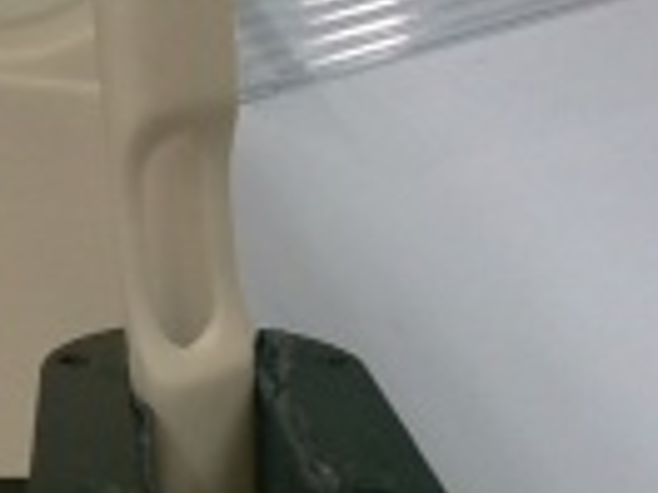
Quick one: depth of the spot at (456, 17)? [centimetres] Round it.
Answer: 36 centimetres
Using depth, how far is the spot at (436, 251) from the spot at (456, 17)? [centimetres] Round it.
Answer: 10 centimetres
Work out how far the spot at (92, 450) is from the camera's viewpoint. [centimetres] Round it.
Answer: 8 centimetres
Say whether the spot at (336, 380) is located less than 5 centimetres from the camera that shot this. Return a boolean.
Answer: false
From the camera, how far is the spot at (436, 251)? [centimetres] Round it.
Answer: 29 centimetres
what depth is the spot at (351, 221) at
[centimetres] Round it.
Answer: 30 centimetres
